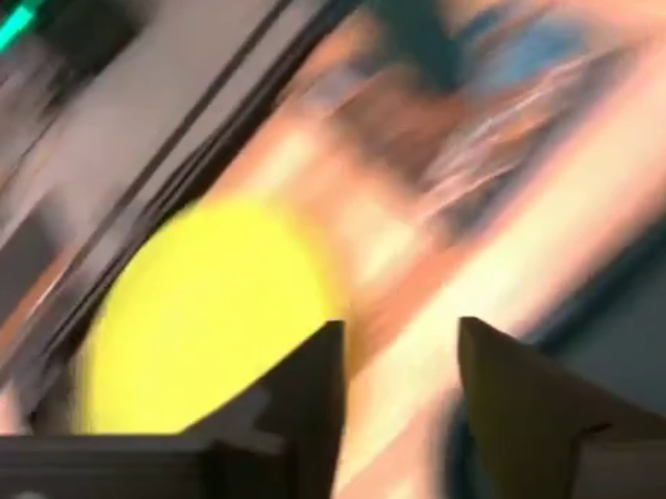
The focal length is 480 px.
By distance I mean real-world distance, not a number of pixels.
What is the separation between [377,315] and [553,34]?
215 millimetres

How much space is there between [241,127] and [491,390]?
1.252 ft

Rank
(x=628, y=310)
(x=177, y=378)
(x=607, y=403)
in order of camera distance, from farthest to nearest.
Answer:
1. (x=177, y=378)
2. (x=628, y=310)
3. (x=607, y=403)

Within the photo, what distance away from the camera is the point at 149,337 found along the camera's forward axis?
0.41m

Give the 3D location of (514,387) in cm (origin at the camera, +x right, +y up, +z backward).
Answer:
(2.8, -2.2, -7.3)

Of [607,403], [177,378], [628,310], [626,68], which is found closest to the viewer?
[607,403]

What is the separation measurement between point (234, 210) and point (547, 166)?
23.1 centimetres

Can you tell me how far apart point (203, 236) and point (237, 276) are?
0.169ft

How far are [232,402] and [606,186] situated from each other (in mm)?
264

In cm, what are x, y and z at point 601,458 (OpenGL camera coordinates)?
(3.0, -2.3, -5.1)

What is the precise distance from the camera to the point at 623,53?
28.0 centimetres

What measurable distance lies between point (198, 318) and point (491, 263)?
0.762 feet

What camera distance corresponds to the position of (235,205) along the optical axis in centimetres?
38.3

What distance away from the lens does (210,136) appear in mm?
438

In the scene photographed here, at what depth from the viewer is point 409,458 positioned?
0.897 ft

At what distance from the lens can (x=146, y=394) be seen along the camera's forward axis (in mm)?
389

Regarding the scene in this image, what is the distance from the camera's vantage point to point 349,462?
0.954 feet

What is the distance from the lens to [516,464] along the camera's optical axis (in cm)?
7.3

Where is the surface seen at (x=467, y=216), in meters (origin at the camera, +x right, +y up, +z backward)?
(0.084, 0.021, -0.297)

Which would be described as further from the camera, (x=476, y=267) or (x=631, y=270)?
(x=476, y=267)

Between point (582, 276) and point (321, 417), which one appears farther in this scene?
point (582, 276)

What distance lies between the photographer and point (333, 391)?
0.269 feet

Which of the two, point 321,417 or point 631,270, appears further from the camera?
point 631,270
